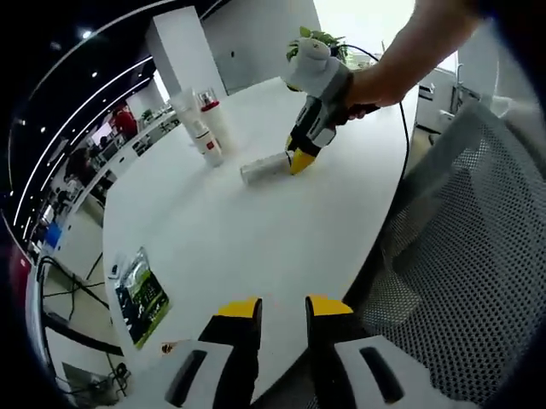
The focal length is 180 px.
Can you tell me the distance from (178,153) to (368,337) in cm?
65.7

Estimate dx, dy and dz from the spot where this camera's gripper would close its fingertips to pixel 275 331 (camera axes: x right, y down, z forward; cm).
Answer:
(-0.4, 6.3, 2.7)

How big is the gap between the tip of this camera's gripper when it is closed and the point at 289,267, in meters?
0.07

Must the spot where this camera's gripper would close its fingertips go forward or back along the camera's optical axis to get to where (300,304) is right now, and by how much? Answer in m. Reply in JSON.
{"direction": "forward", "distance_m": 0.040}

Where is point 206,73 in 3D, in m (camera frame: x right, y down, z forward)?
(-1.153, -2.192, 1.963)

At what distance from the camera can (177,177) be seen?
400 mm

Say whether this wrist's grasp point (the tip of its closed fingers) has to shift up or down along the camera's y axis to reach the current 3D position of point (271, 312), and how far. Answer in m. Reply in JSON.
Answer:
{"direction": "down", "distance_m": 0.048}

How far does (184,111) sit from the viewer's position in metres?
0.28

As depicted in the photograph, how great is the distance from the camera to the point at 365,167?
264 millimetres

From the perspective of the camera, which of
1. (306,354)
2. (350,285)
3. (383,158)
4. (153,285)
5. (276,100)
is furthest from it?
(276,100)

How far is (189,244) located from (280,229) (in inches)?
5.60

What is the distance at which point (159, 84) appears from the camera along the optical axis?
347.8cm

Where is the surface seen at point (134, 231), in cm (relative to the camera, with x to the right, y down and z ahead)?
(-34.1, 3.7, 31.4)

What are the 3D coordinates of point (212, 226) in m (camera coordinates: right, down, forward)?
(-0.104, 0.016, 0.260)

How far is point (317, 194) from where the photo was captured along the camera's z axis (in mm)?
250

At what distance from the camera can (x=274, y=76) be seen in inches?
91.60

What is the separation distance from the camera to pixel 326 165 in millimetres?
285

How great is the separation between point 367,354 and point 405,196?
0.24 metres

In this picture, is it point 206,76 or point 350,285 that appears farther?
point 206,76

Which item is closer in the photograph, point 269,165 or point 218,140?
point 269,165

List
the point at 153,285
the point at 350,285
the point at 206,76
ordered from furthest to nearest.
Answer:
the point at 206,76 > the point at 153,285 > the point at 350,285

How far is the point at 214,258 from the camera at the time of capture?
0.22 metres

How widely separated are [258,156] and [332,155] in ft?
0.48

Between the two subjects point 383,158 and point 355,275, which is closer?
point 355,275

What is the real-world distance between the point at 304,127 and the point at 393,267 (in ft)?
0.79

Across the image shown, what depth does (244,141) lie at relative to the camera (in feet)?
1.38

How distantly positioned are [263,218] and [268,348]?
6.46 inches
